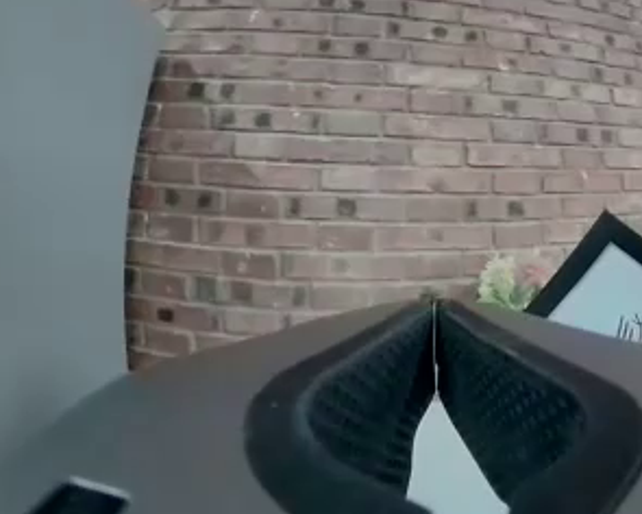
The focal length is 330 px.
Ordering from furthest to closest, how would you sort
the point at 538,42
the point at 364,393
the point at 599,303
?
the point at 538,42, the point at 599,303, the point at 364,393

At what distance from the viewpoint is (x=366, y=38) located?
0.651 m

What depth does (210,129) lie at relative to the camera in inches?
28.46

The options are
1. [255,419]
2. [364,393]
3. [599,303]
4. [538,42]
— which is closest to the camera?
[255,419]

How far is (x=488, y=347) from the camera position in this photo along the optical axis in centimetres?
7.8

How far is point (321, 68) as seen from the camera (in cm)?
67.4

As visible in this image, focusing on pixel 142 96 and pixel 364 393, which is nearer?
pixel 364 393

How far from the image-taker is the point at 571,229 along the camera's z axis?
0.639m

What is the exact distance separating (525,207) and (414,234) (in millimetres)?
267

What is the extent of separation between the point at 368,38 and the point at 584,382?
0.798 m

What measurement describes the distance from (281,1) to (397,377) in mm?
870

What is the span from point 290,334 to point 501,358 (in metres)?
0.054

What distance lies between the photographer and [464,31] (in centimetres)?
61.4

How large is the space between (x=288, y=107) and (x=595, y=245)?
2.185ft

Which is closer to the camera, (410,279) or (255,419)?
(255,419)

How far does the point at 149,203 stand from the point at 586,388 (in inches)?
33.11

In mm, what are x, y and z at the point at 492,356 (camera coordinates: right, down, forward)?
(39, 26, 76)

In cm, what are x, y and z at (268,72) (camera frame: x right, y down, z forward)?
(-14.0, -39.9, 69.1)

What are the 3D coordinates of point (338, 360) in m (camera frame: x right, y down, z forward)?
(0.003, 0.023, 0.079)

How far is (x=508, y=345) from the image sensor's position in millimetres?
72

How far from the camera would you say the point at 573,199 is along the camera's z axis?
629 millimetres

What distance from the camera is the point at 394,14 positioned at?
0.634 metres

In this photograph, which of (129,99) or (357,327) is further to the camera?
(129,99)
